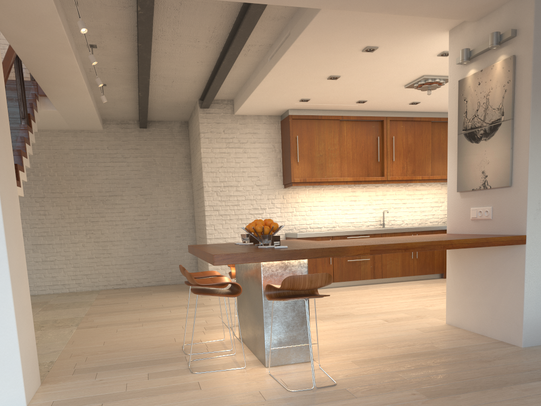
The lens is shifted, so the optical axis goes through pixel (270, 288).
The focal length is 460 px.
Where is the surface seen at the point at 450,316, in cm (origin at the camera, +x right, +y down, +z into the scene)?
(182, 28, 464)

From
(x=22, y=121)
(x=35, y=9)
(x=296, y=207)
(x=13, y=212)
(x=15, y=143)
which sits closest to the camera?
(x=13, y=212)

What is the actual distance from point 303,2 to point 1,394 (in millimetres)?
3494

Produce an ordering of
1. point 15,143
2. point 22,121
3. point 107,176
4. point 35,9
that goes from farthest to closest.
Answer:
1. point 107,176
2. point 22,121
3. point 15,143
4. point 35,9

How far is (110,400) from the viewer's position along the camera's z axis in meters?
3.02

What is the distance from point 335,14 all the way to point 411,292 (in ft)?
13.1

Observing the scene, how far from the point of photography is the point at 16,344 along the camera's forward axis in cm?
291

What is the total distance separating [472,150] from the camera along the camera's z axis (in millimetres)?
4124

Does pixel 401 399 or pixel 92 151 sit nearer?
pixel 401 399

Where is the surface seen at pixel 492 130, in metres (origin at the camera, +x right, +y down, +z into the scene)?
(1.86, -1.33, 3.87)

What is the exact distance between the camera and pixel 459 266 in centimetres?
445

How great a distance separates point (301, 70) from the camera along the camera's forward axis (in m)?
5.27

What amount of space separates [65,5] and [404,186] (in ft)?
19.7

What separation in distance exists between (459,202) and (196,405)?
3.12 meters

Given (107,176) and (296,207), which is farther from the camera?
(107,176)

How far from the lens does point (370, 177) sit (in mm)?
7555

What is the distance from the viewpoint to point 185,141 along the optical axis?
8.62 meters

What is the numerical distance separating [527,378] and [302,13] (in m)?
3.57

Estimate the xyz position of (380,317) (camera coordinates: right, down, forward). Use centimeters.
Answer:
(123, 32, 516)

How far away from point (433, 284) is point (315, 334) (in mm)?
3704

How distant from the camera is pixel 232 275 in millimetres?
4548

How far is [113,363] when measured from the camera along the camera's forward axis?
3.84 m

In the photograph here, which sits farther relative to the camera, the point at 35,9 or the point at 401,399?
the point at 35,9
